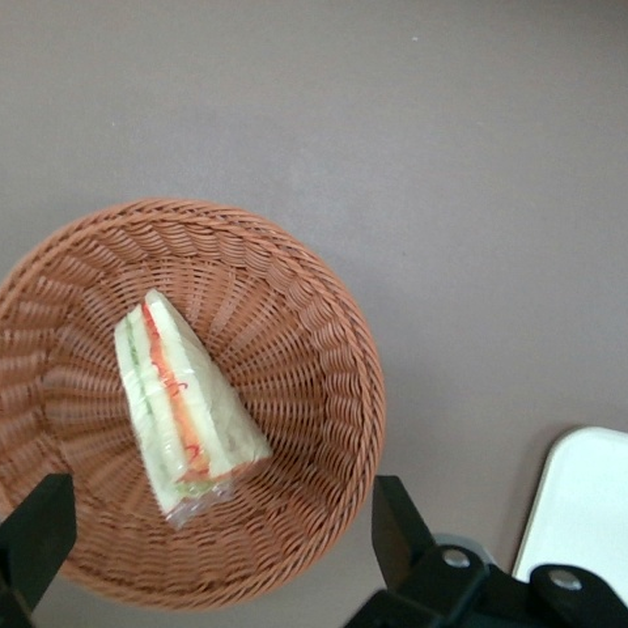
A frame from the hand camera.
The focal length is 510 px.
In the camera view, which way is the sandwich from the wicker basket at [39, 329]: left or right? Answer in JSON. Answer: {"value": "right"}
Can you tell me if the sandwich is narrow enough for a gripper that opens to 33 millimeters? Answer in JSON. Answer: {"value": false}
